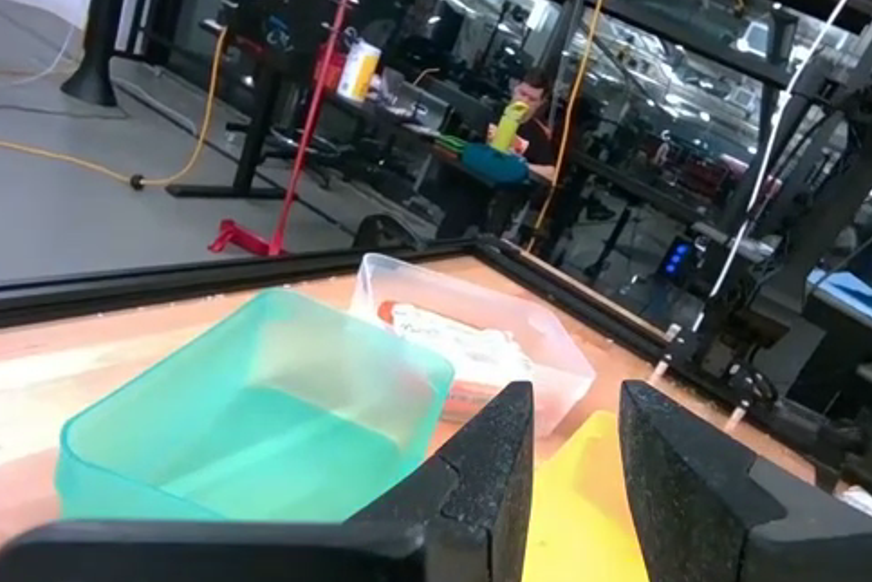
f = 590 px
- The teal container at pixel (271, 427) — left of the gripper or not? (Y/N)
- Y
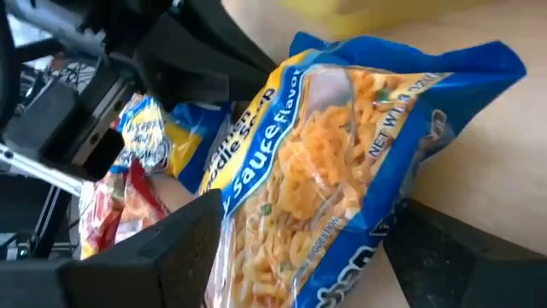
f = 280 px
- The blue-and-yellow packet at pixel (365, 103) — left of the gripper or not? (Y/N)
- N
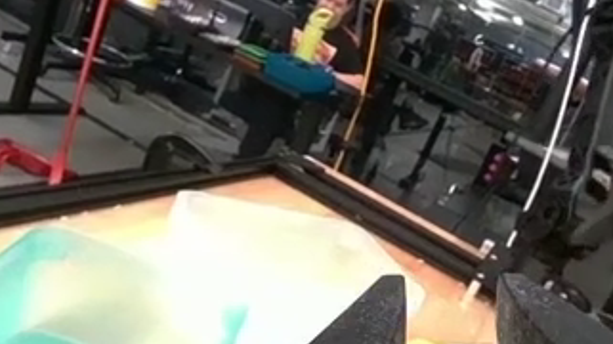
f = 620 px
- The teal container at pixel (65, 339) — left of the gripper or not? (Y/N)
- Y
